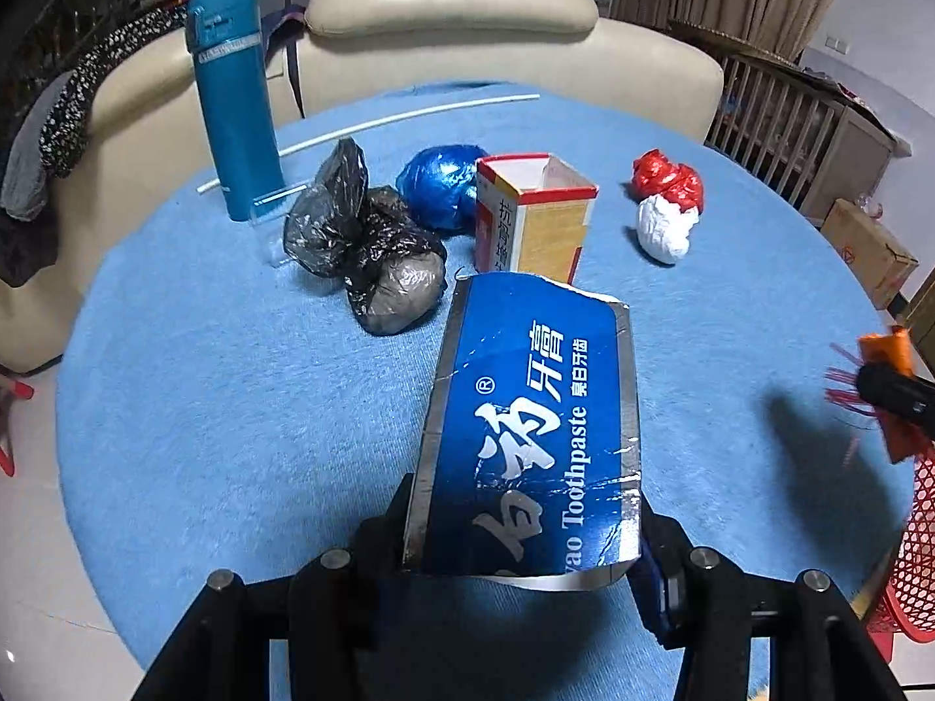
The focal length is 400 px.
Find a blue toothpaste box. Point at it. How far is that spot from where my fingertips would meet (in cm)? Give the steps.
Where the fingertips would meet: at (514, 483), depth ≈ 13.1 cm
Blue toothpaste box: at (527, 477), depth ≈ 9.4 cm
Forward = object depth - fingertip depth = 9.4 - 13.1 = -3.7 cm
Right of the fingertips ≈ 0.3 cm
Down from the fingertips ≈ -1.1 cm
Distance = √(forward² + right² + down²) = √((-3.7)² + 0.3² + (-1.1)²) = 3.9 cm
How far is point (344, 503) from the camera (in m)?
0.163
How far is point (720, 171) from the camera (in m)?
0.479
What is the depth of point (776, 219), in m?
0.408
